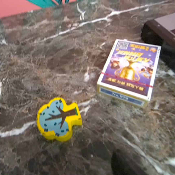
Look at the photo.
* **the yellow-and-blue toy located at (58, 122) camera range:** 16.2 cm
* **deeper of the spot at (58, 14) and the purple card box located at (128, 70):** the spot at (58, 14)
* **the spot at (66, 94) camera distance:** 19.8 cm
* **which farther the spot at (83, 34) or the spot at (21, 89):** the spot at (83, 34)
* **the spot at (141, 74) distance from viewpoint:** 19.2 cm
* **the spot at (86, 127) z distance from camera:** 17.4 cm
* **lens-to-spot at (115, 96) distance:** 19.1 cm
